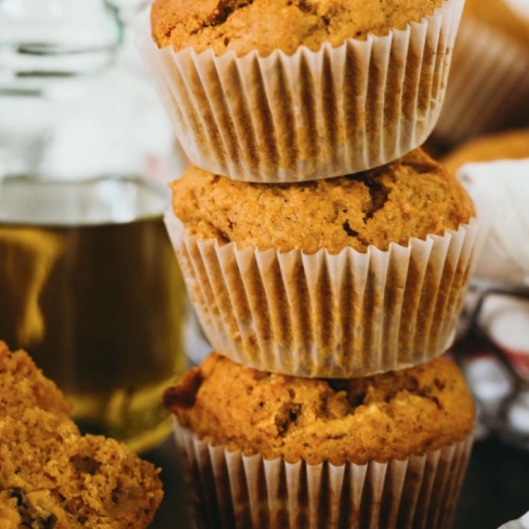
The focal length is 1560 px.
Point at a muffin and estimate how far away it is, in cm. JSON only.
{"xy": [303, 48], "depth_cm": 32.9}
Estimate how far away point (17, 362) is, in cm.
36.0
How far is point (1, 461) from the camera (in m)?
0.34
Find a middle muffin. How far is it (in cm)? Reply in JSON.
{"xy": [327, 266], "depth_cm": 34.6}
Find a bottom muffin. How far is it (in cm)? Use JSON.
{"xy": [320, 467], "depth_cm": 35.4}
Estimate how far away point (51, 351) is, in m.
0.41
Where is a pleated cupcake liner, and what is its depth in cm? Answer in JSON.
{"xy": [308, 100], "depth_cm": 33.9}
